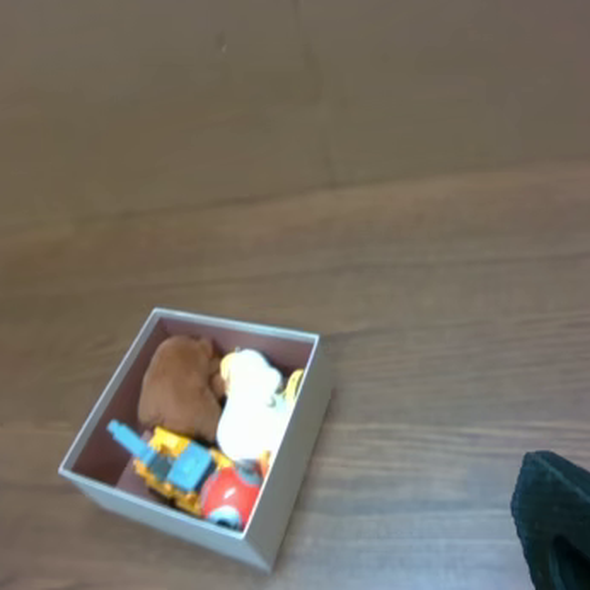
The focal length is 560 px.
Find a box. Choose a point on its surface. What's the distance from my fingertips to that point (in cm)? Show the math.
Where the fingertips would meet: pixel (242, 484), depth ~ 9.5 cm
Box: pixel (96, 468), depth ~ 53.8 cm
Ahead = object depth - fingertip depth = 53.8 - 9.5 = 44.3 cm
Right of the fingertips ~ -14.4 cm
Down from the fingertips ~ 14.8 cm
Straight-line distance = sqrt(ahead**2 + right**2 + down**2) = sqrt(44.3**2 + (-14.4)**2 + 14.8**2) = 48.9 cm
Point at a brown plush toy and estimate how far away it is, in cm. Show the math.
Pixel: (183, 379)
Edge pixels: (175, 430), (193, 338)
Span in the image = sqrt((193 - 175)**2 + (430 - 338)**2) = 94 px
Real span ~ 9.5 cm
Depth = focal length * real span / span in the image = 560 * 9.5 / 94 = 56.6 cm
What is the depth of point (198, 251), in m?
0.791
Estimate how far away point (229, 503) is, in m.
0.441
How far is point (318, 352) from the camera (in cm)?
52.1
